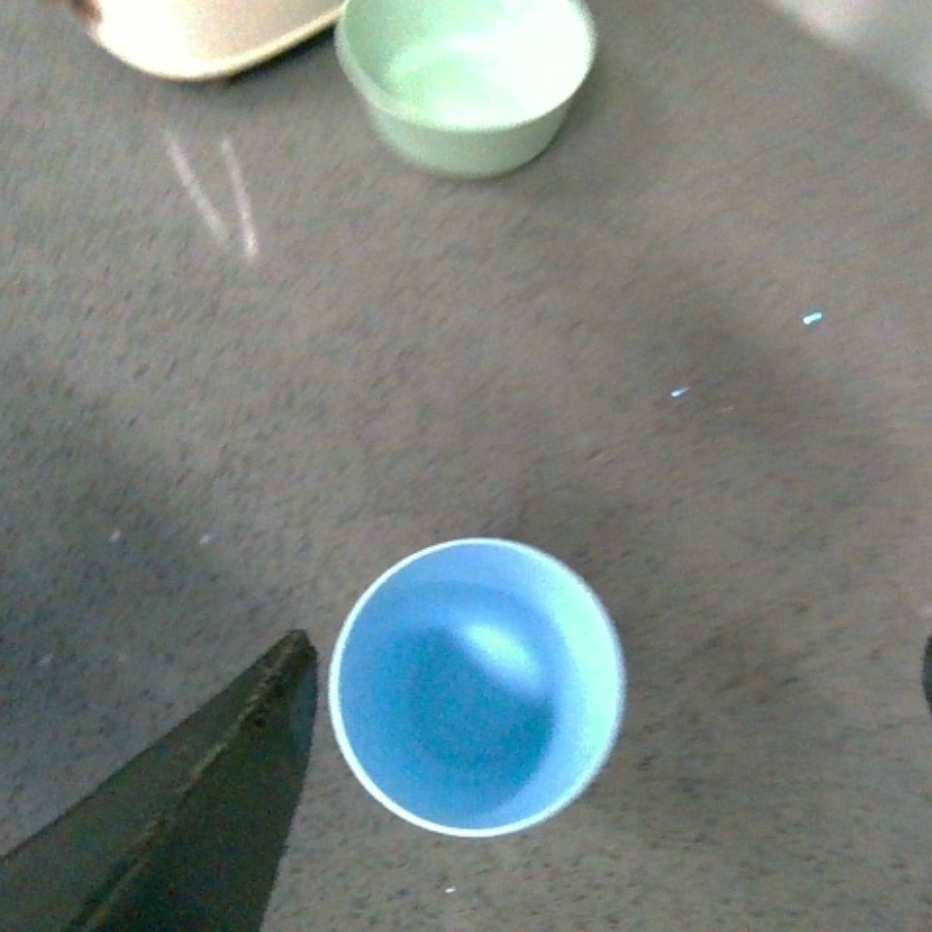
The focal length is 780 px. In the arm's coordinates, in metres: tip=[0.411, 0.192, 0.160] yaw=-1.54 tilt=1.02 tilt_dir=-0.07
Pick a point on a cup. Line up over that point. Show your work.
Cup: at (478, 684)
Going straight down, the gripper lands at: (478, 800)
Offset right in the image ≈ -0.004 m
Offset up in the image ≈ 0.040 m
Image right, in the arm's axes = (cos(yaw), sin(yaw)) = (cos(-1.54), sin(-1.54)) = (0.031, -1.000)
Image up, in the arm's axes = (-sin(yaw), cos(yaw)) = (1.000, 0.031)
Move = offset right * image right + offset up * image up = -0.004 * (0.031, -1.000) + 0.040 * (1.000, 0.031) = (0.040, 0.005) m
Target = tip + move = (0.411, 0.192) + (0.040, 0.005) = (0.451, 0.197) m
Distance to move = sqrt(0.040^2 + 0.005^2) = 0.040 m
Lined up already (within 0.02 m)? 0.040 >= 0.02, so no
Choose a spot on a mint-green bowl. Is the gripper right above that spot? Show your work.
Mint-green bowl: at (465, 82)
Going straight down, the gripper lands at: (478, 800)
Offset right in the image ≈ -0.030 m
Offset up in the image ≈ 0.358 m
Image right, in the arm's axes = (cos(yaw), sin(yaw)) = (cos(-1.54), sin(-1.54)) = (0.031, -1.000)
Image up, in the arm's axes = (-sin(yaw), cos(yaw)) = (1.000, 0.031)
Move = offset right * image right + offset up * image up = -0.030 * (0.031, -1.000) + 0.358 * (1.000, 0.031) = (0.357, 0.041) m
Target = tip + move = (0.411, 0.192) + (0.357, 0.041) = (0.768, 0.233) m
Distance to move = sqrt(0.357^2 + 0.041^2) = 0.359 m
Lined up (within 0.02 m)? 0.359 >= 0.02, so no
